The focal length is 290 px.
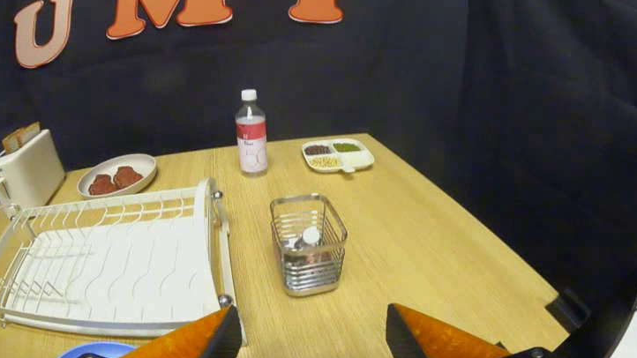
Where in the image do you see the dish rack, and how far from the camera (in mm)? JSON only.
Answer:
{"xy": [101, 263], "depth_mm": 303}

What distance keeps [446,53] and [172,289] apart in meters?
0.966

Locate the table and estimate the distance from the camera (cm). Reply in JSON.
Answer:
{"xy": [444, 253], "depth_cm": 36.7}

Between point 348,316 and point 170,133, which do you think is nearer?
point 348,316

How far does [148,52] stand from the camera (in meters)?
0.576

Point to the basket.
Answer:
[309,243]

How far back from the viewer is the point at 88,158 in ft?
2.150

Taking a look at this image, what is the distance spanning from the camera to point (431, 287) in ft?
1.026

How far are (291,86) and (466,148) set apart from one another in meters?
0.605

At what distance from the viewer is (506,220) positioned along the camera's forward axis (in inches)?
31.15

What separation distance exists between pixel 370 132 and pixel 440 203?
0.453m

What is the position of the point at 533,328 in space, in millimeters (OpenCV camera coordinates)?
(265, 201, 228)

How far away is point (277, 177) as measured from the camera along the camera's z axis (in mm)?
561

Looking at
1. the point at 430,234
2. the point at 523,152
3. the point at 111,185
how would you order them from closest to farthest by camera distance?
the point at 430,234 → the point at 111,185 → the point at 523,152

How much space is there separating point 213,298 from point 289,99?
661mm

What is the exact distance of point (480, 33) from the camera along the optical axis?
2.267 ft

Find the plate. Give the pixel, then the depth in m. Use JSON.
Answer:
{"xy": [110, 349], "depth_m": 0.182}

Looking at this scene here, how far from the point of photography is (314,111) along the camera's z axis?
0.797m

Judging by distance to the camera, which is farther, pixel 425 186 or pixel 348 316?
pixel 425 186

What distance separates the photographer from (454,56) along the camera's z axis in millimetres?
774

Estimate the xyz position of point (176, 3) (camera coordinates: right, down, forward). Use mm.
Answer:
(-345, -512, 527)
